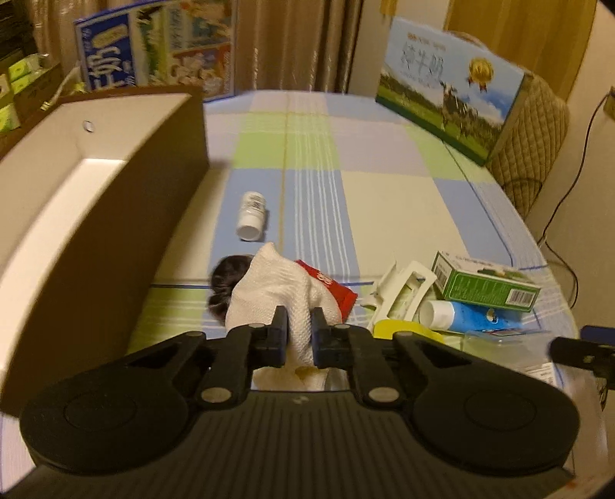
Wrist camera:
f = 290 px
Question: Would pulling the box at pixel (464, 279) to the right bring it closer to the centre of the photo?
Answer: no

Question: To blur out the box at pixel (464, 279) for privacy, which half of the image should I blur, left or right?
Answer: right

